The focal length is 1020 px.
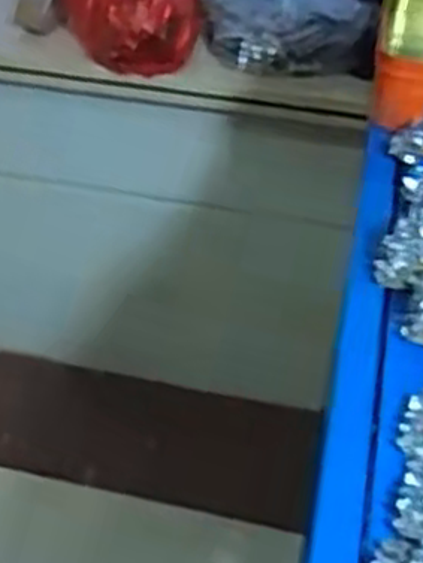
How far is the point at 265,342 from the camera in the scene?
54.88 inches

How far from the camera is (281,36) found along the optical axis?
3.731 ft

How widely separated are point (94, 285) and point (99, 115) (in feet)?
0.93

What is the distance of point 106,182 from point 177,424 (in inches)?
13.32

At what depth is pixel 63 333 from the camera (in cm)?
147.9

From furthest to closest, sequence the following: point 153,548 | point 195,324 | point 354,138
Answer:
1. point 195,324
2. point 153,548
3. point 354,138

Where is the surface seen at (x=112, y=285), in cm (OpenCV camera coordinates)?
(-13.5, 0.6, 141.1)

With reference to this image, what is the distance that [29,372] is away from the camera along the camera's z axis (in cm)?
144.7

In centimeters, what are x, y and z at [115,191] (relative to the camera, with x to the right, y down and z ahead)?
(-12.1, -11.3, 129.6)

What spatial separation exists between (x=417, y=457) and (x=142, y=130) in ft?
2.61

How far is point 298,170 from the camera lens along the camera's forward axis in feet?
3.94

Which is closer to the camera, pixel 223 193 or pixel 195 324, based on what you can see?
pixel 223 193

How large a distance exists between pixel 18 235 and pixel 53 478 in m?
0.32

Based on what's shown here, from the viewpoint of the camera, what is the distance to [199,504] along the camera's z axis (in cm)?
130.1

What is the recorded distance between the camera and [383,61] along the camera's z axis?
699 millimetres

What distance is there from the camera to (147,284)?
1393mm

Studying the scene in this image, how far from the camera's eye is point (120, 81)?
3.826 ft

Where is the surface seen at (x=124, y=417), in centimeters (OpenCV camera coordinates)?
(-11.7, 17.9, 139.5)

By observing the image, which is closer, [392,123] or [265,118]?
[392,123]

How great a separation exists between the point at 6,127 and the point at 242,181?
0.31m

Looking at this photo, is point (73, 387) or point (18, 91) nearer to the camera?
point (18, 91)

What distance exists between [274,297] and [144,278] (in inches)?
6.95

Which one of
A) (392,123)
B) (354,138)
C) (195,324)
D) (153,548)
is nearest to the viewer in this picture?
(392,123)
